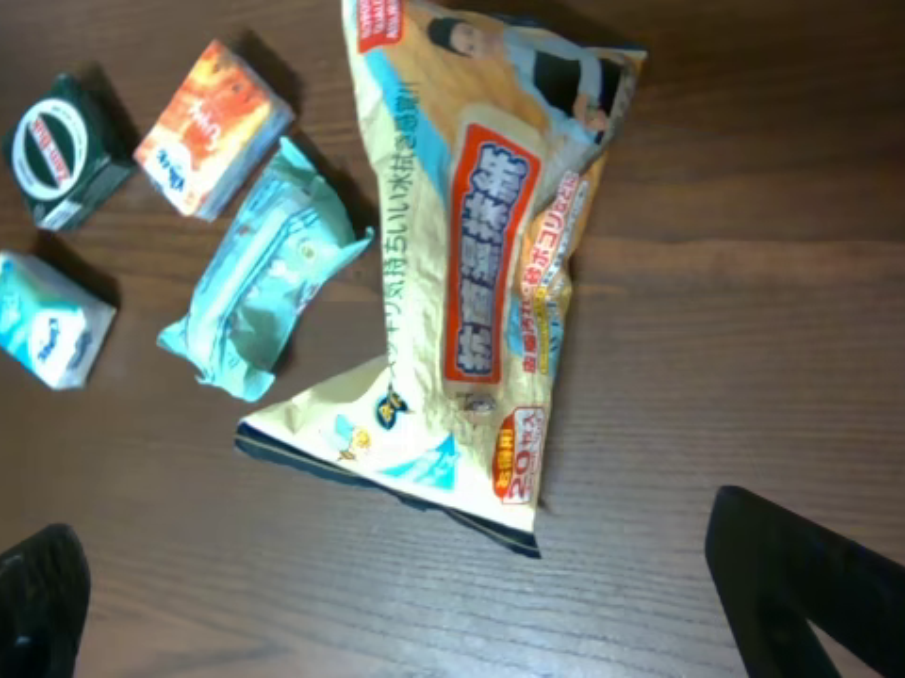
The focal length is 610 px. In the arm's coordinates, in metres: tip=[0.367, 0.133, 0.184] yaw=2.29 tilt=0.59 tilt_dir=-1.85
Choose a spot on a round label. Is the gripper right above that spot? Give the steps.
Round label: pixel (49, 147)
Going straight down, the gripper lands at: (506, 453)
Gap right in the picture ≈ -0.255 m
Gap up in the picture ≈ 0.154 m
Picture right, in the arm's axes = (cos(yaw), sin(yaw)) = (cos(2.29), sin(2.29)) = (-0.659, 0.752)
Picture up, in the arm's axes = (-sin(yaw), cos(yaw)) = (-0.752, -0.659)
Move = gap right * picture right + gap up * picture up = -0.255 * (-0.659, 0.752) + 0.154 * (-0.752, -0.659) = (0.052, -0.293) m
Target = tip + move = (0.367, 0.133) + (0.052, -0.293) = (0.419, -0.160) m
Length of the move = sqrt(0.052^2 + (-0.293)^2) = 0.298 m
Lined up (within 0.02 m)? 0.298 >= 0.02, so no
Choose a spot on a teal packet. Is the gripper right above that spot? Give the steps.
Teal packet: pixel (289, 245)
Going straight down, the gripper lands at: (506, 453)
Gap right in the picture ≈ -0.099 m
Gap up in the picture ≈ 0.086 m
Picture right, in the arm's axes = (cos(yaw), sin(yaw)) = (cos(2.29), sin(2.29)) = (-0.659, 0.752)
Picture up, in the arm's axes = (-sin(yaw), cos(yaw)) = (-0.752, -0.659)
Move = gap right * picture right + gap up * picture up = -0.099 * (-0.659, 0.752) + 0.086 * (-0.752, -0.659) = (0.001, -0.131) m
Target = tip + move = (0.367, 0.133) + (0.001, -0.131) = (0.368, 0.002) m
Length of the move = sqrt(0.001^2 + (-0.131)^2) = 0.131 m
Lined up (within 0.02 m)? 0.131 >= 0.02, so no
